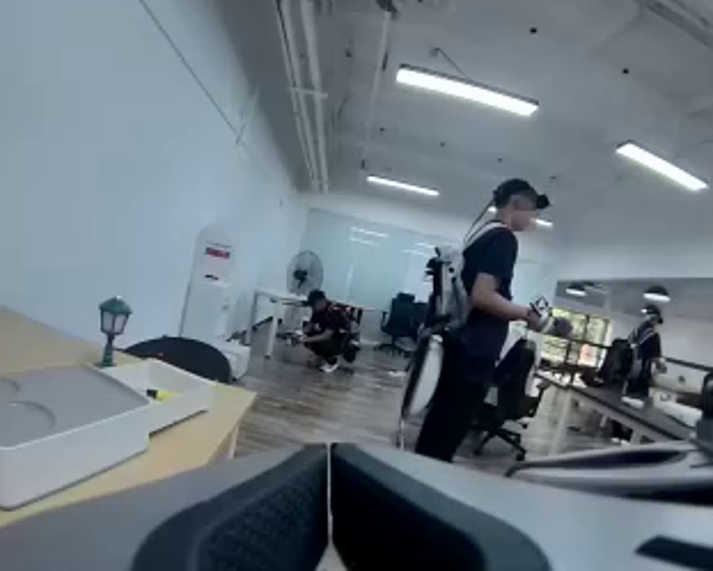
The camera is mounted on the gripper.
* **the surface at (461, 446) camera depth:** 2.67 m
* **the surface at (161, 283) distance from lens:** 2.10 m
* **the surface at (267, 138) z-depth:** 3.76 m
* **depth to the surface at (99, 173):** 1.28 m
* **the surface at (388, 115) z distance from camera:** 4.78 m
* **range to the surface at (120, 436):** 0.41 m
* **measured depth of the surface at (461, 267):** 1.68 m
